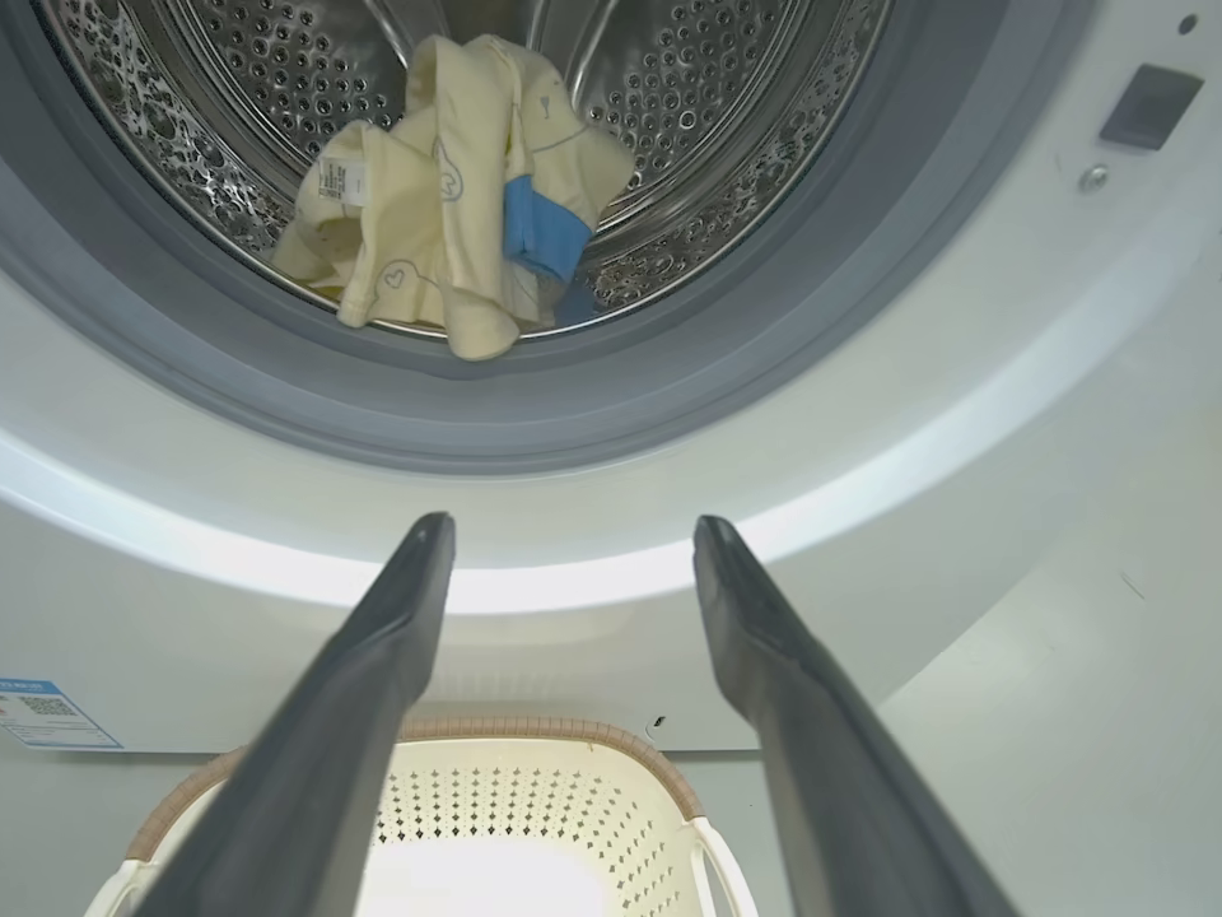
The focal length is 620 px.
From this vantage point, how far off is the basket @ 542,819?
(A) 153 millimeters (B) 250 millimeters (C) 667 millimeters (D) 408 millimeters

(D)

What's the cloth's width?
(A) 29 millimeters (B) 14 millimeters (C) 60 millimeters (D) 125 millimeters

(D)

For this photo, is the cloth or the washing machine closer to the camera?
(A) the washing machine (B) the cloth

(A)

What's the as-the-crow-flies distance from the cloth @ 452,201 to the washing machine @ 984,208?
(A) 192 millimeters (B) 55 millimeters (C) 103 millimeters

(A)

